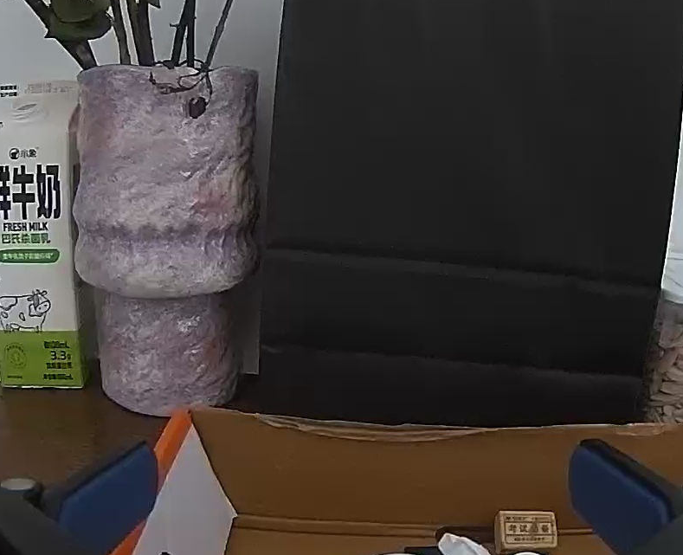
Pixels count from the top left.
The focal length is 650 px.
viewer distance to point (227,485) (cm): 32.2
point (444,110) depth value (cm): 37.6
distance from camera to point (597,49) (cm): 34.9
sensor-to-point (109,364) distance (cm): 44.9
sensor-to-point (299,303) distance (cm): 41.1
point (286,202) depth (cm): 39.8
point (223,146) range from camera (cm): 40.3
